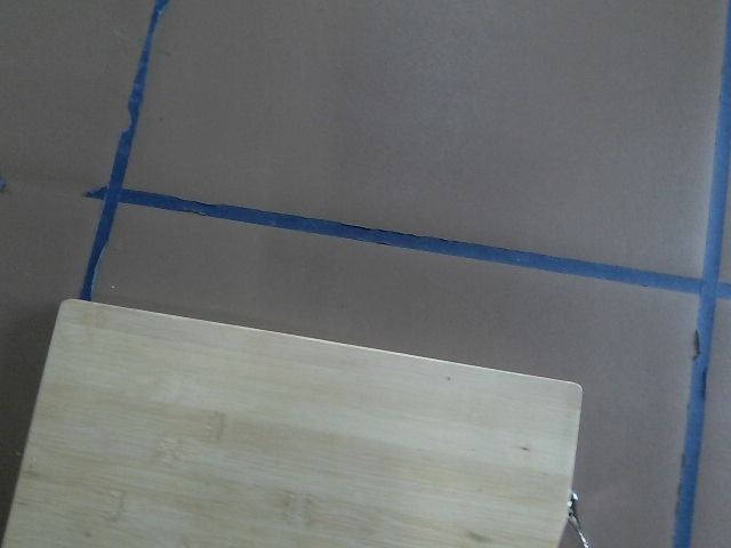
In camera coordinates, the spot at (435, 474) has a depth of 12.7 in.
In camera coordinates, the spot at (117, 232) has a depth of 14.4 in.
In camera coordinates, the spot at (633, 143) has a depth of 14.4 in.
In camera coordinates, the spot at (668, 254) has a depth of 13.9 in.
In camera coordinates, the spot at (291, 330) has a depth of 13.9 in.
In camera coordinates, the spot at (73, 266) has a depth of 14.3 in.
